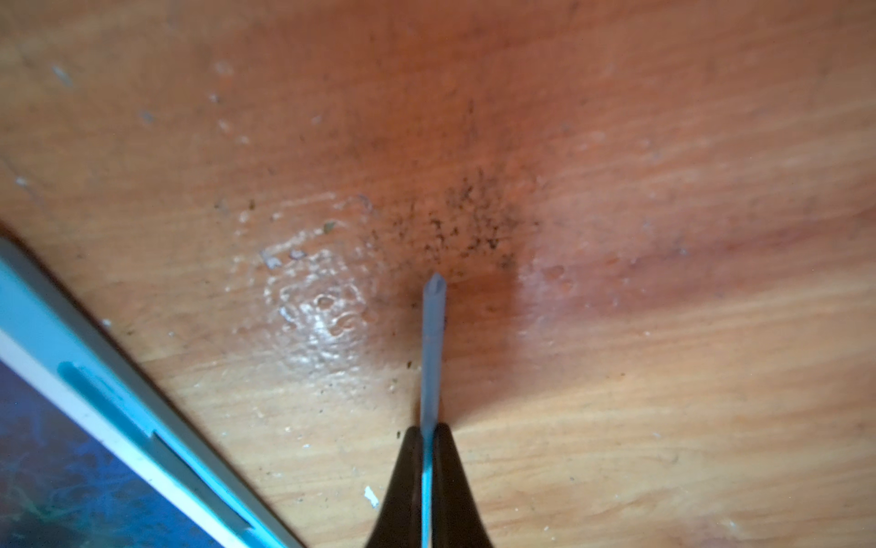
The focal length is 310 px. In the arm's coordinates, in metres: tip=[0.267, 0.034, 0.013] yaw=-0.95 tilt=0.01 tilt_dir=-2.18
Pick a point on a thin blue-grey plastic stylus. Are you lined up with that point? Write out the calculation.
Thin blue-grey plastic stylus: at (434, 332)
Spot straight below the gripper: (432, 434)
Error right in the image ≈ 0.000 m
Error up in the image ≈ 0.039 m
Image right, in the arm's axes = (cos(yaw), sin(yaw)) = (cos(-0.95), sin(-0.95)) = (0.582, -0.813)
Image up, in the arm's axes = (-sin(yaw), cos(yaw)) = (0.813, 0.582)
Move = error right × image right + error up × image up = 0.000 × (0.582, -0.813) + 0.039 × (0.813, 0.582) = (0.032, 0.023) m
New position = tip + move = (0.267, 0.034) + (0.032, 0.023) = (0.299, 0.057) m
Length of the move = √(0.032² + 0.023²) = 0.039 m
Lined up (within 0.02 m)? 0.039 ≥ 0.02, so no
